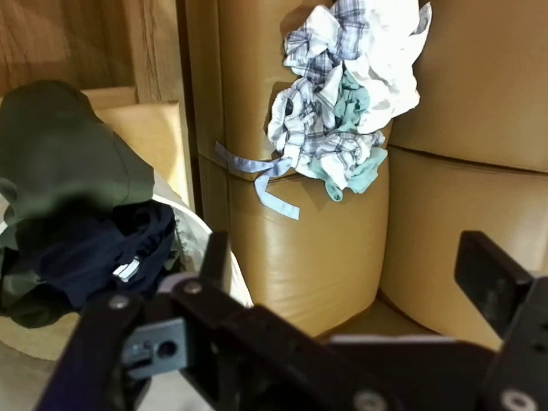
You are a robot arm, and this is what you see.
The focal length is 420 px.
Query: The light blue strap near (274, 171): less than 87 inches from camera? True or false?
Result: true
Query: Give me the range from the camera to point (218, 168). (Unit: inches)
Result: 40 inches
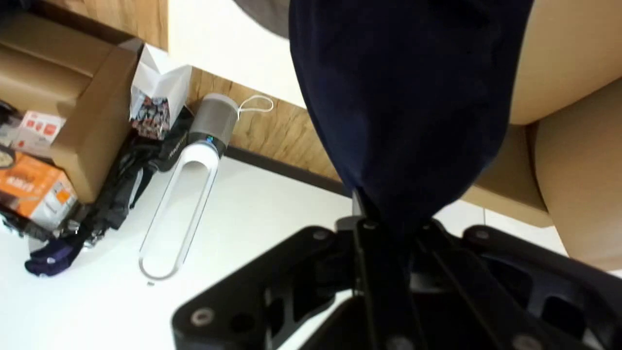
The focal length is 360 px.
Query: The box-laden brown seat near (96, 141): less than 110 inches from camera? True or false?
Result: true
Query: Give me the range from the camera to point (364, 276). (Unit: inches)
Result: 4 inches
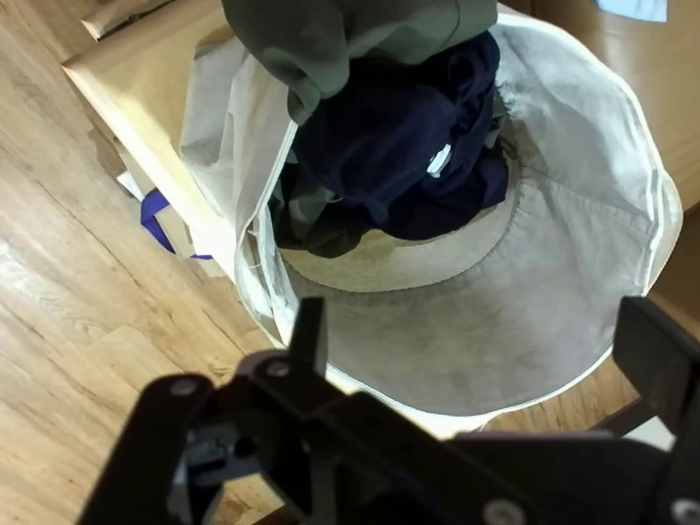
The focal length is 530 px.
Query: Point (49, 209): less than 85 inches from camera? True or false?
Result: true
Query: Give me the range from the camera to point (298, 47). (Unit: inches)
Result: 11 inches
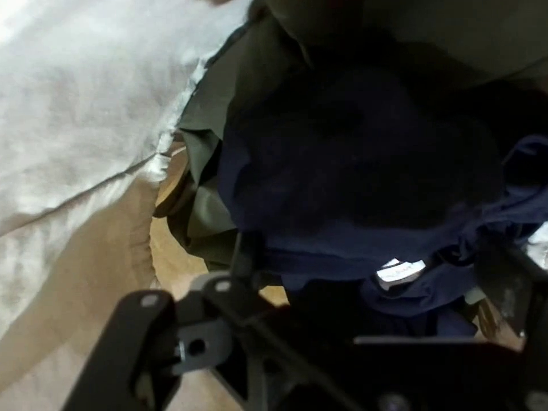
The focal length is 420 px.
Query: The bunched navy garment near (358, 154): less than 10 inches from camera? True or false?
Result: true
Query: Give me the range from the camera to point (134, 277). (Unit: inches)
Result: 13 inches
